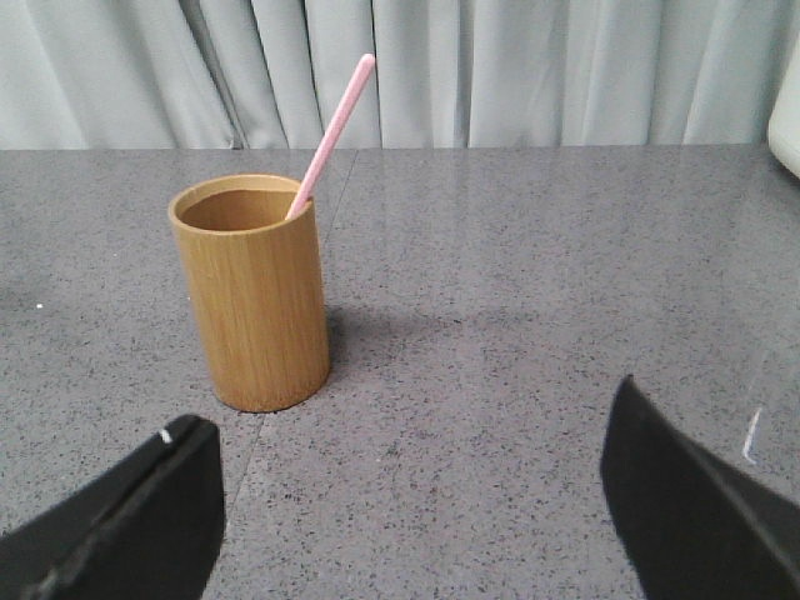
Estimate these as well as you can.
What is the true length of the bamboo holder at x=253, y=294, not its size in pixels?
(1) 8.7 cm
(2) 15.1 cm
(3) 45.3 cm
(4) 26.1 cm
(2)
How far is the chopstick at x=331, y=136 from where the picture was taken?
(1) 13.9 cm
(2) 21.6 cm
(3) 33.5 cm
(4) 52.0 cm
(3)
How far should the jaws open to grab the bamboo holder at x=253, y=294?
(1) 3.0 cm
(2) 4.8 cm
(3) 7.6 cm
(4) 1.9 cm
(3)
